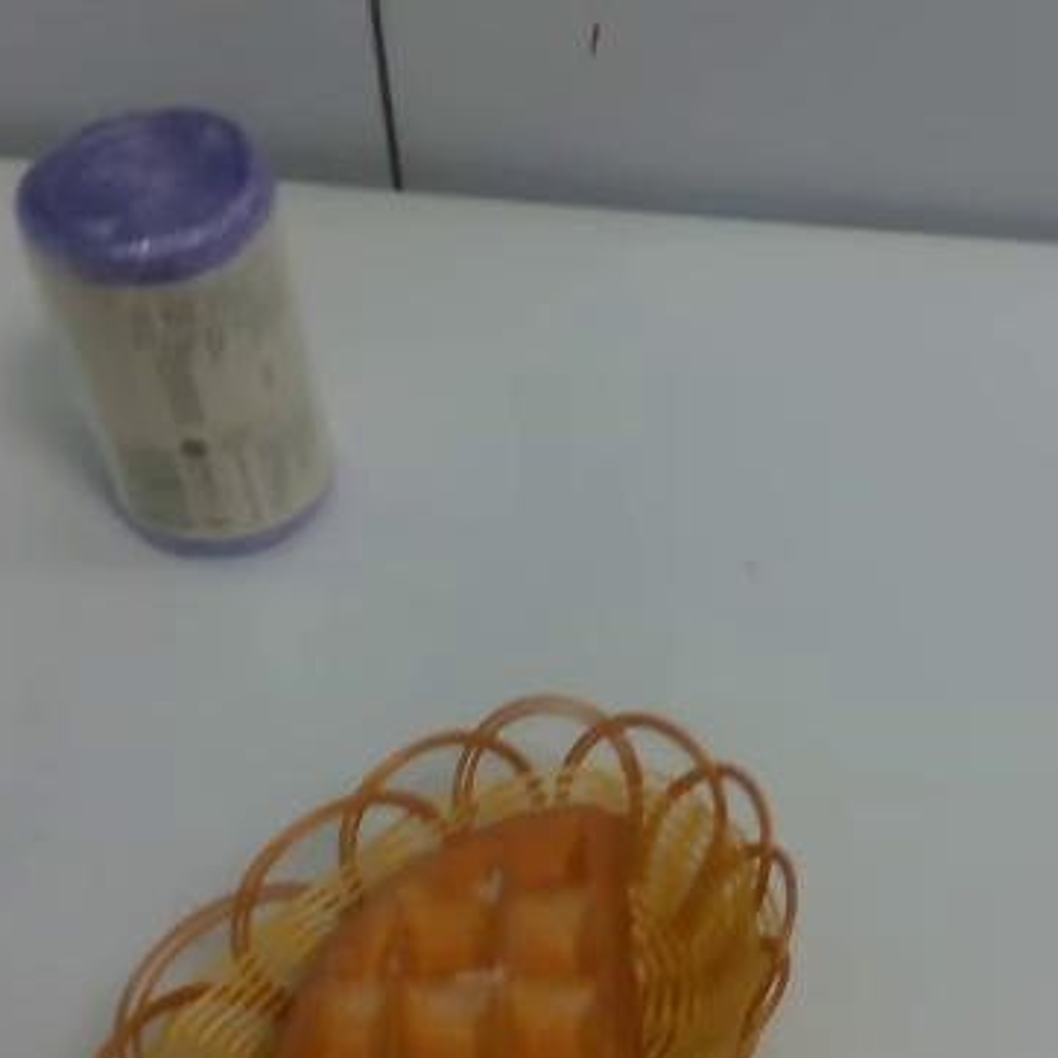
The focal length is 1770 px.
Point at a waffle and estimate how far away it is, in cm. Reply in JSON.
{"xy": [474, 995], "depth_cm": 38.1}
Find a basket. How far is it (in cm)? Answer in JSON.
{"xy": [717, 811], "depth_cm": 42.2}
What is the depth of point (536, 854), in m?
0.405
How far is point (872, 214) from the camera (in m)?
0.630
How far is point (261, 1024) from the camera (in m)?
0.402
